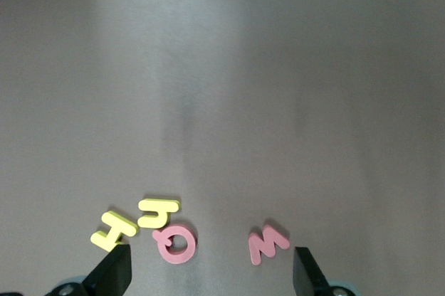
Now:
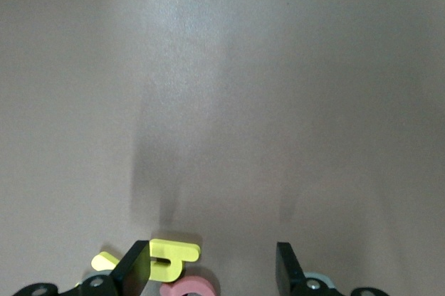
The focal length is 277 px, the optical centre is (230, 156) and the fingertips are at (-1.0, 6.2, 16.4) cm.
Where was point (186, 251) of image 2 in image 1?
[169, 205]
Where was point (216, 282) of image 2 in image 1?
[193, 226]
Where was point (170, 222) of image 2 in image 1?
[158, 186]
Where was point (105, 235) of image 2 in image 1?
[109, 199]
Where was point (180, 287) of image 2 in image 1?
[167, 231]
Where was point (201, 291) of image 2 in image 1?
[183, 233]
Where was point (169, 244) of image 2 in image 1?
[156, 201]
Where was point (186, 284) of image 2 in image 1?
[171, 229]
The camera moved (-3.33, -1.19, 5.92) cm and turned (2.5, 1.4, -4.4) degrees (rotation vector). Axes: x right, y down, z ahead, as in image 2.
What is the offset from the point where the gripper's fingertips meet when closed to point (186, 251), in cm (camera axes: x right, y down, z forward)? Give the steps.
Same point in image 1: (169, 205)
Lens distortion: small
With the camera's turn undone = (169, 205) rotated by (-2.5, -1.4, 4.4) degrees = (157, 213)
Parallax in y = 213 - 251 = -38 px
Pixels from centre = 213 - 156 = 57 px
Depth = (focal length × move down - pixels from centre × move ahead) / parallax = (277 × (-1.19) - 57 × 5.92) / (-38) = (-329.63 - 337.44) / (-38) = -667.07 / (-38) = 17.6 cm
Right of the camera = (x - centre x) × depth / focal length = (186 - 230) × 17.6 / 277 = -2.8 cm
Down from the camera = (y - centre y) × depth / focal length = (251 - 156) × 17.6 / 277 = 6.0 cm
From the fingertips = (right, down, depth) - fingertips = (-2.8, 6.0, 17.6) - (-1.0, 6.2, 16.4) = (-1.8, -0.2, 1.2) cm
If I closed now, would that point be between the fingertips? maybe
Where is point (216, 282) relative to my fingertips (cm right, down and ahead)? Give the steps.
Same point in image 1: (193, 226)
Lens distortion: small
With the camera's turn undone = (193, 226) rotated by (-2.5, -1.4, 4.4) degrees = (180, 236)
Parallax in y = 236 - 282 = -46 px
Pixels from centre = 236 - 156 = 80 px
Depth = (focal length × move down - pixels from centre × move ahead) / parallax = (277 × (-1.19) - 80 × 5.92) / (-46) = (-329.63 - 473.6) / (-46) = -803.23 / (-46) = 17.5 cm
Right of the camera = (x - centre x) × depth / focal length = (216 - 230) × 17.5 / 277 = -0.9 cm
Down from the camera = (y - centre y) × depth / focal length = (282 - 156) × 17.5 / 277 = 8.0 cm
From the fingertips = (right, down, depth) - fingertips = (-0.9, 8.0, 17.5) - (-1.0, 6.2, 16.4) = (0.1, 1.8, 1.1) cm
If I closed now, would that point be between the fingertips? no
